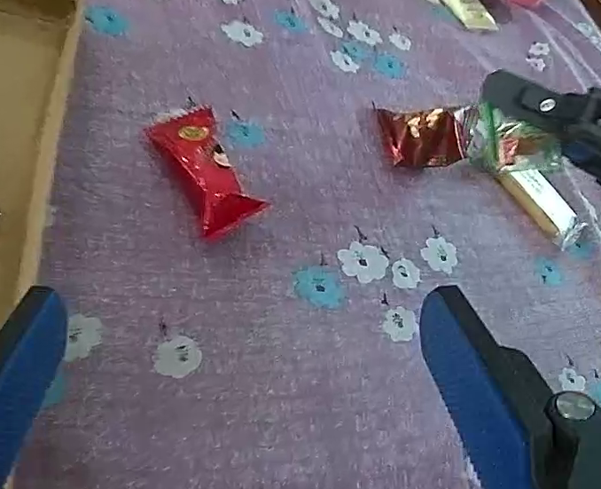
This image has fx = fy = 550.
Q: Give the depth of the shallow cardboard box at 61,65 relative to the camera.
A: It's roughly 8.6 inches from the lens.
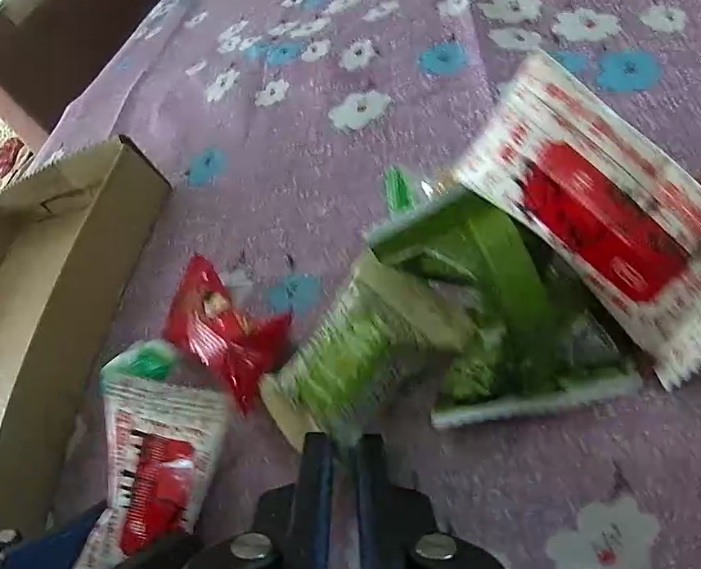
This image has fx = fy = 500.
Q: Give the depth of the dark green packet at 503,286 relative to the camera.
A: It's roughly 4.1 inches from the lens.
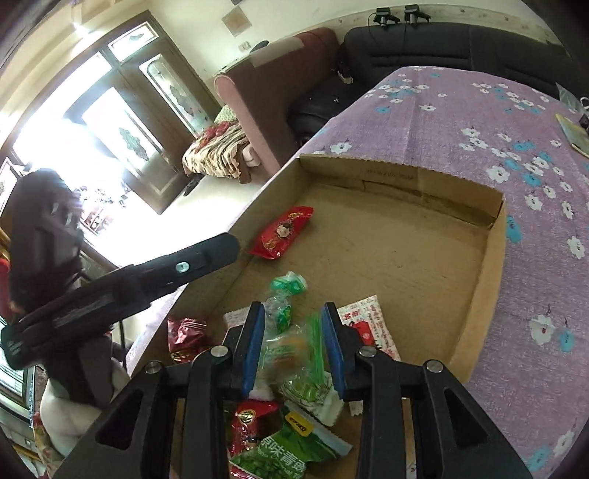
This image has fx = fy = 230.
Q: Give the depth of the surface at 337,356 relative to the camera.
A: It's roughly 3.0 inches from the lens.
